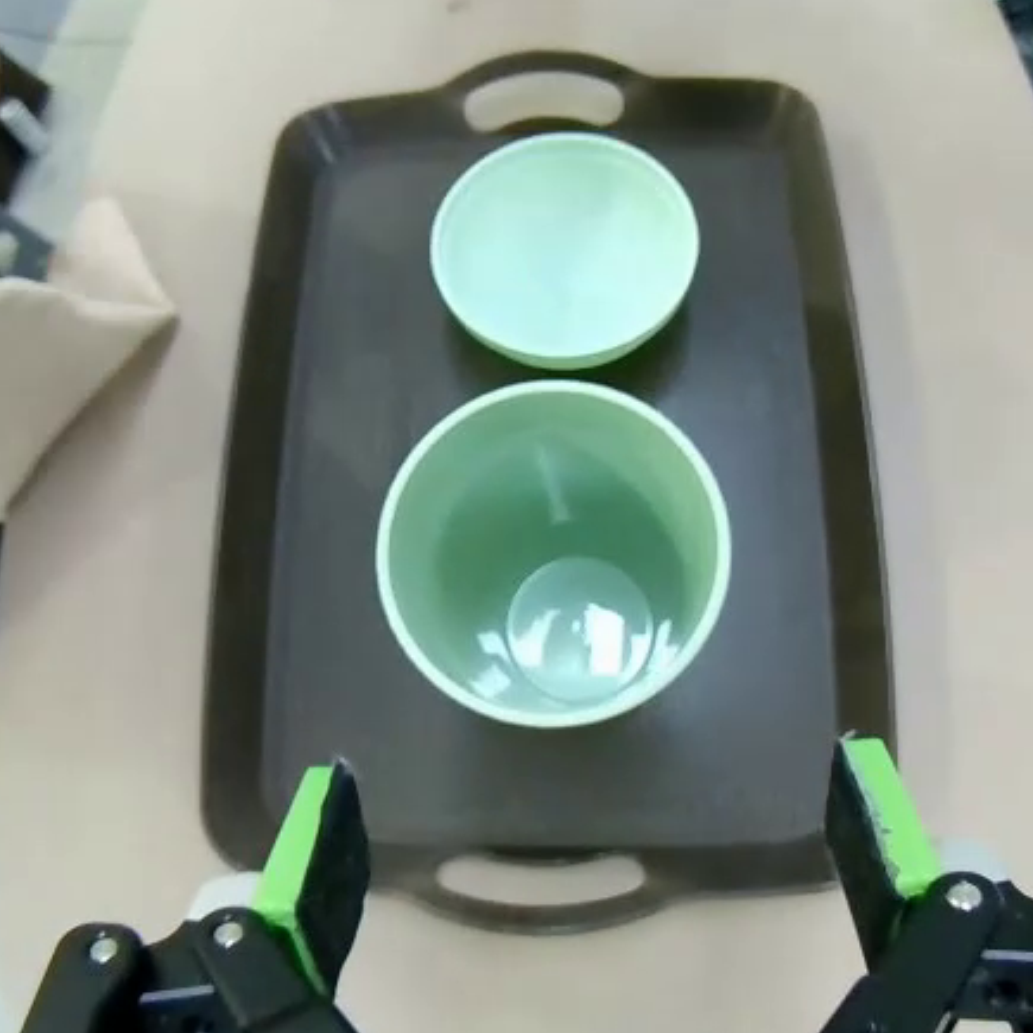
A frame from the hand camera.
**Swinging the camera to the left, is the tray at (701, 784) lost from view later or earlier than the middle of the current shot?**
earlier

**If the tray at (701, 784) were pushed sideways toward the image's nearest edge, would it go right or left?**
right

